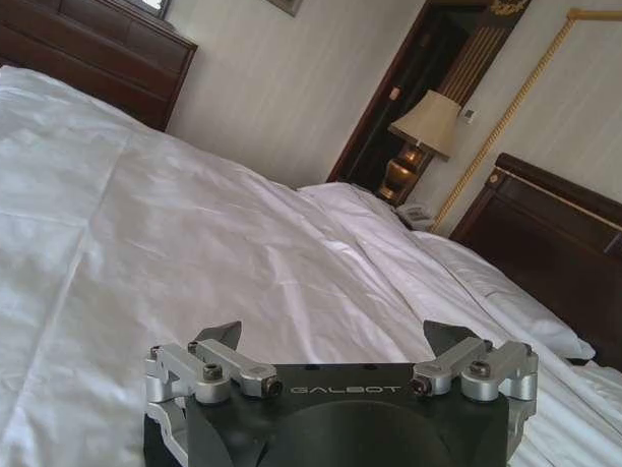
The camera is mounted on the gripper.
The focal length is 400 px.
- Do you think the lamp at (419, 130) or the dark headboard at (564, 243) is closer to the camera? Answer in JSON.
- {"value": "dark headboard"}
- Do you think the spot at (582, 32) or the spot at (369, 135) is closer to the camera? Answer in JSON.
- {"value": "spot at (582, 32)"}
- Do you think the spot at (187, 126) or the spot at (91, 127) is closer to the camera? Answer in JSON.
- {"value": "spot at (91, 127)"}
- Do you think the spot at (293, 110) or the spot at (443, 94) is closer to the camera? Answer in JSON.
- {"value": "spot at (443, 94)"}
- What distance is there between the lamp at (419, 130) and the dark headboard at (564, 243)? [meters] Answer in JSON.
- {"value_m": 1.01}
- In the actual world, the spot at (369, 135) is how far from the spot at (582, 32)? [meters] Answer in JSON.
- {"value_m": 1.85}
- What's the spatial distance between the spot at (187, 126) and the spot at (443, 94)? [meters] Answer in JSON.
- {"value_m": 2.00}
